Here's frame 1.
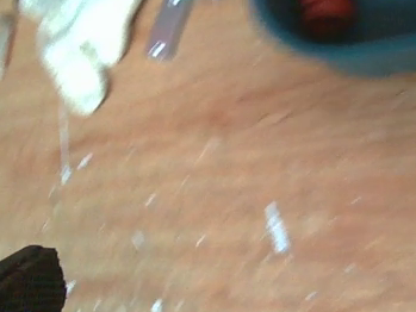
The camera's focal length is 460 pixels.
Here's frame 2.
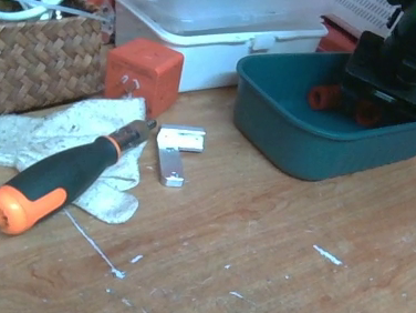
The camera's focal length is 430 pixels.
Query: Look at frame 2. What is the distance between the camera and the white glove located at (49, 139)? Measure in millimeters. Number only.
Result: 380
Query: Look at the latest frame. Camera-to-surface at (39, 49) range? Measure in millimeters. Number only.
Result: 393
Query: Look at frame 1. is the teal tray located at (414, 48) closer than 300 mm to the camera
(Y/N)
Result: Y
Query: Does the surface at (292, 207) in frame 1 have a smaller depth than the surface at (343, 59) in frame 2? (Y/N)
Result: Y
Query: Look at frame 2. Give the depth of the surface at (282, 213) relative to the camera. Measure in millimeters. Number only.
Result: 385
